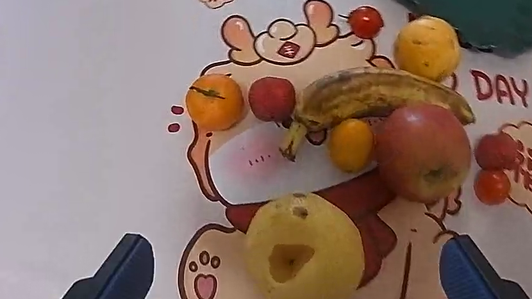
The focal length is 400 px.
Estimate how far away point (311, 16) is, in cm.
33.8
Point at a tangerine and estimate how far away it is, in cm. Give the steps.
Location: (214, 99)
Edges: (185, 102), (245, 102)
Apparent span = 245 - 185 = 60 px
True span ≈ 4.1 cm
Depth = focal length · true span / apparent span = 400 · 4.1 / 60 = 27.3 cm
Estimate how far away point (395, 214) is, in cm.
27.5
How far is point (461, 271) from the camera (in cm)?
9.8
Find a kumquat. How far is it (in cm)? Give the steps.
Location: (349, 144)
Edges: (350, 119), (350, 173)
Apparent span = 173 - 119 = 54 px
True span ≈ 3.7 cm
Depth = focal length · true span / apparent span = 400 · 3.7 / 54 = 27.4 cm
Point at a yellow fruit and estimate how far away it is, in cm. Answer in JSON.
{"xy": [425, 48], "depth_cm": 28.2}
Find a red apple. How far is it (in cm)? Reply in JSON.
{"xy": [422, 151], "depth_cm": 23.9}
